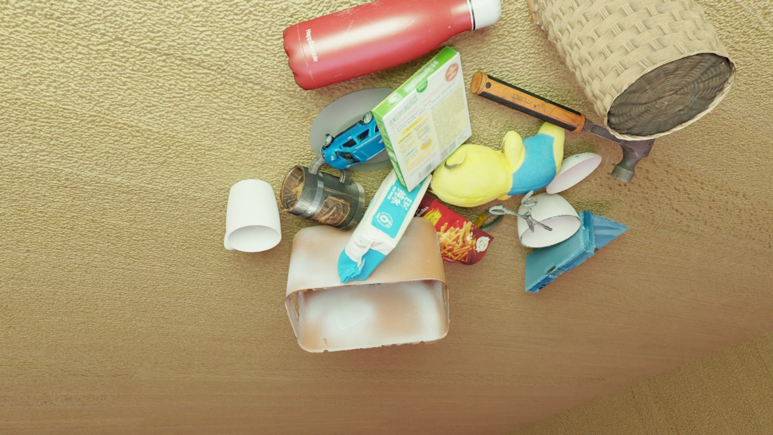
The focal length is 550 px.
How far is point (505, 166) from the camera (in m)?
0.831
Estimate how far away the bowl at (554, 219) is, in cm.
104.7
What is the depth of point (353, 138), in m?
0.745
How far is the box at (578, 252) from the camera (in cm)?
114.4
